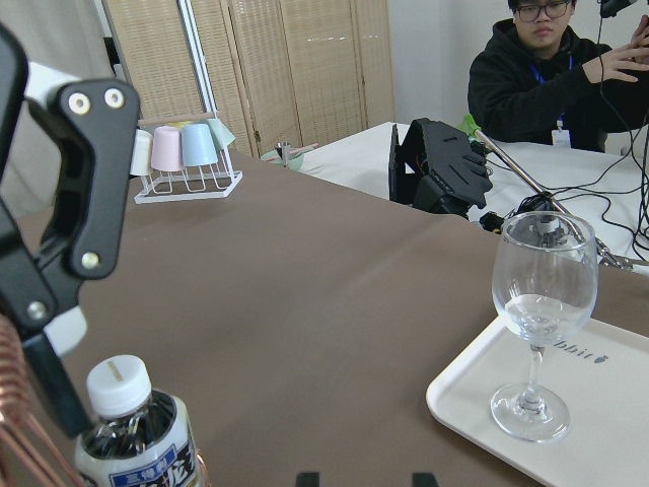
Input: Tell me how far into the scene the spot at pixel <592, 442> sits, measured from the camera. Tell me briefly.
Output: Looks like 410 millimeters.
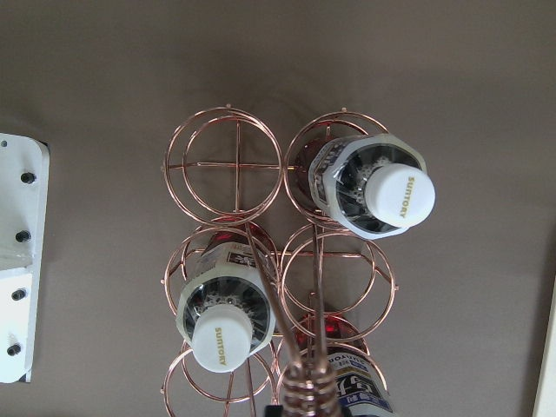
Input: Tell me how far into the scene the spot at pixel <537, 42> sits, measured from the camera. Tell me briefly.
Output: Looks like 391 millimeters.
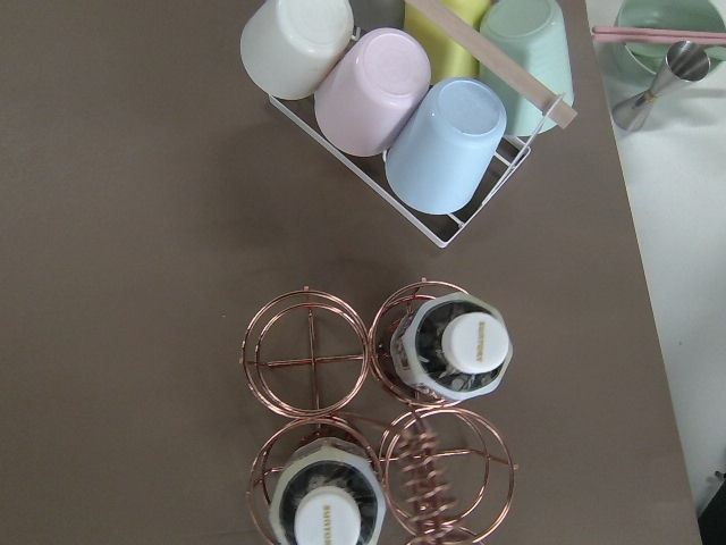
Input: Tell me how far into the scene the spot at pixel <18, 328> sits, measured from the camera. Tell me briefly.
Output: Looks like 462 millimeters.
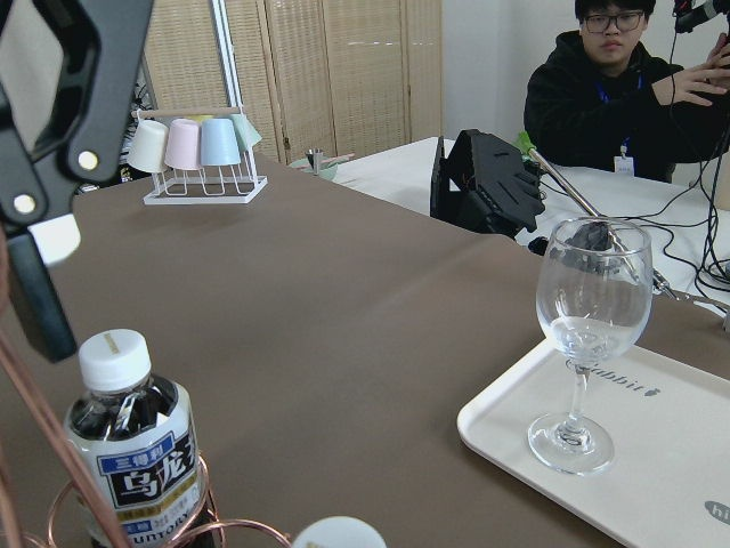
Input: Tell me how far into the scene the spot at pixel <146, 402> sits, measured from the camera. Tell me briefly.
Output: Looks like 261 millimeters.
